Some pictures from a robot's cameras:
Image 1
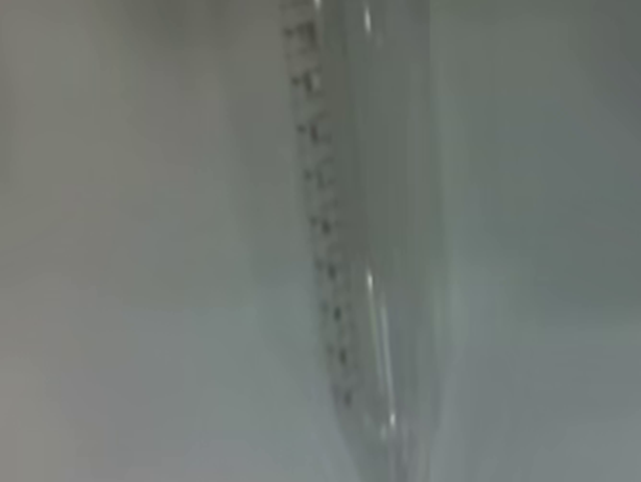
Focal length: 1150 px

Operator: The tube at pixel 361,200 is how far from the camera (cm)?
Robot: 16.7
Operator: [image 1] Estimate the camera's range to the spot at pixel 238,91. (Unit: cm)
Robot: 16.6
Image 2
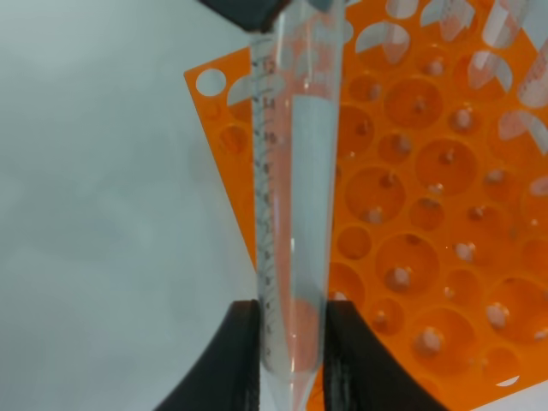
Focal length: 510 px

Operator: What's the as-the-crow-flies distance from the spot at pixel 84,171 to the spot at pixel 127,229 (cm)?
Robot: 4.8
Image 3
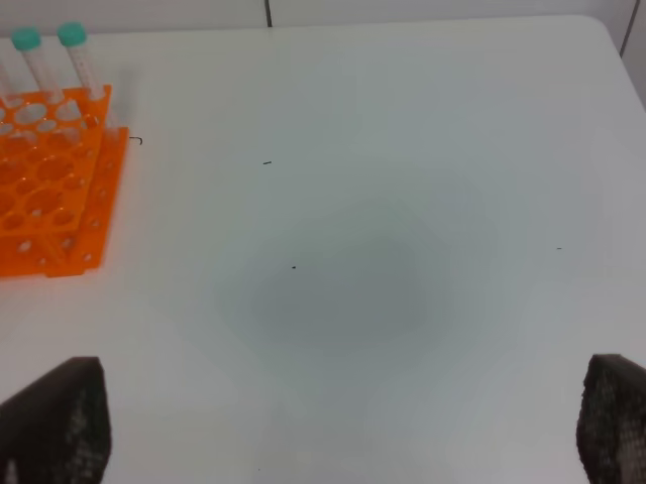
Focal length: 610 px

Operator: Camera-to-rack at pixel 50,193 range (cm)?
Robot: 46.5
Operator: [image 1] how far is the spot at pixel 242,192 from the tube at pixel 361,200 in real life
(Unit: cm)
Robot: 1.7
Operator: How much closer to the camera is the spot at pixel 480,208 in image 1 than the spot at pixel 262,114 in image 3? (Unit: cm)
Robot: 43.5
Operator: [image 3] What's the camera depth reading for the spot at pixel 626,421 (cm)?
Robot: 10.3
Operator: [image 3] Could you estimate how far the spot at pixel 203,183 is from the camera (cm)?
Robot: 53.9
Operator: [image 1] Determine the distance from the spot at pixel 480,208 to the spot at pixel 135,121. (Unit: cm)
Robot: 5.1
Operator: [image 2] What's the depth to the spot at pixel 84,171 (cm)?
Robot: 32.2
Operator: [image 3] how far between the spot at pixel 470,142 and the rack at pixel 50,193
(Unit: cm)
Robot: 35.7
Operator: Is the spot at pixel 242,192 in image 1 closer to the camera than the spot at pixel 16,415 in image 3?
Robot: No
